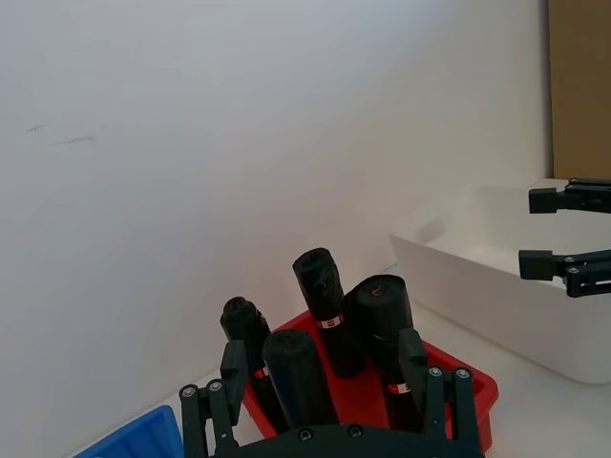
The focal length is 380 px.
<question>Depth reading at the spot at pixel x=104, y=380?</question>
<answer>46.7 centimetres</answer>
<question>I want to know how far the spot at pixel x=462, y=60 is from the camera.</question>
<answer>66.5 centimetres</answer>
<question>What's the camera depth reading for the spot at pixel x=183, y=109?</question>
<answer>46.1 centimetres</answer>
<question>Next, the distance between the spot at pixel x=33, y=197 and the spot at pixel x=319, y=197.</question>
<answer>35.7 centimetres</answer>
<question>Compare the depth of the spot at pixel x=123, y=350 and the spot at pixel x=33, y=197. Which is farther?</question>
<answer>The spot at pixel x=123, y=350</answer>
<question>Is the spot at pixel x=52, y=165 more remote from the camera than the spot at pixel x=319, y=197?</question>
<answer>No</answer>
<question>Work out how far the spot at pixel x=104, y=380 is from the spot at pixel x=183, y=109.</question>
<answer>35.2 centimetres</answer>
